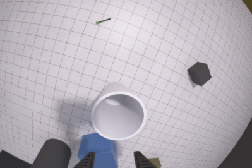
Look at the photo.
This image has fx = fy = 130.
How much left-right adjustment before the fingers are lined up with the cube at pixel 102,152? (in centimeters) 2.0 centimeters to the left.
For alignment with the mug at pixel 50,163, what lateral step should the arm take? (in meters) 0.119 meters to the left.
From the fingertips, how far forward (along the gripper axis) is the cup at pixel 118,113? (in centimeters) 9.3 centimeters.
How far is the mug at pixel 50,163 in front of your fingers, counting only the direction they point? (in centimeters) 4.6 centimeters.
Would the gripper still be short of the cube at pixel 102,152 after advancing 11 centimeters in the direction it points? No.
